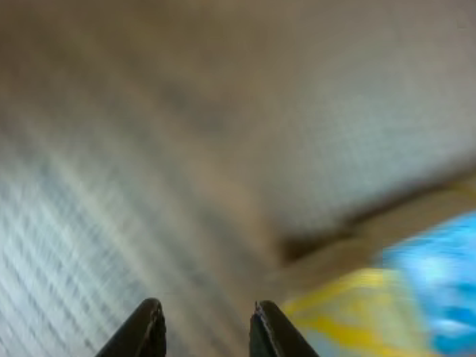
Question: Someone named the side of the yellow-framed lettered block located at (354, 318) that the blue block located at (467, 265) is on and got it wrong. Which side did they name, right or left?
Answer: left

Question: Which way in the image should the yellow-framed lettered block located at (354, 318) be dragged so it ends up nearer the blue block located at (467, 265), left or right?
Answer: right

